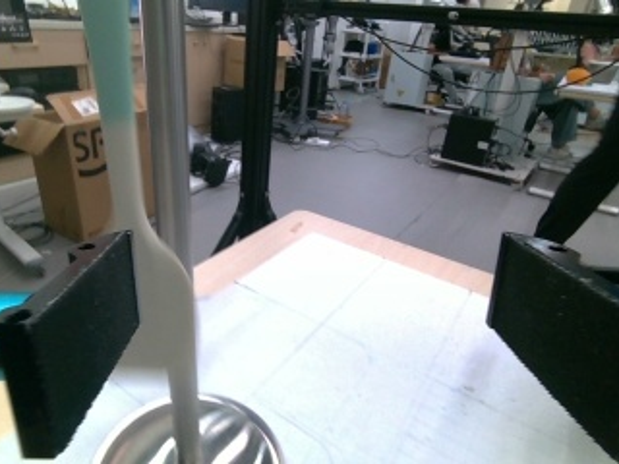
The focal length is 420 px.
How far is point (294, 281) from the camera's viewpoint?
1.860 feet

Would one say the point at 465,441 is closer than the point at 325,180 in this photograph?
Yes

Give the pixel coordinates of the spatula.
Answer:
[153, 261]

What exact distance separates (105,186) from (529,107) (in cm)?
299.5

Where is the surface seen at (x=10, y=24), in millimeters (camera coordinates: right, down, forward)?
(-1116, -778, 1464)

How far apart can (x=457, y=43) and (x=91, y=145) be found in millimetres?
4928

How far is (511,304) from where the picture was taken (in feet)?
0.32

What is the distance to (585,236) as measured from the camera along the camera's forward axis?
242.7 centimetres

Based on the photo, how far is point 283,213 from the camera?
2.30m

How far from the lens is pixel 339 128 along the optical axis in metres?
4.14

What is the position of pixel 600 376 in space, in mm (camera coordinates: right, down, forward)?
(47, 23, 72)

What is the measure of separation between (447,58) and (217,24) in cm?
298.9

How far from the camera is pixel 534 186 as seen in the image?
3.11 meters

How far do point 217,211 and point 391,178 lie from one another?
1.34 m

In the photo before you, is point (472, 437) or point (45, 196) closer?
point (472, 437)

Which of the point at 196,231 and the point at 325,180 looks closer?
the point at 196,231

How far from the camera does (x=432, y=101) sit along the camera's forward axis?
5328mm

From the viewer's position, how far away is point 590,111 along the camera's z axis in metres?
4.12
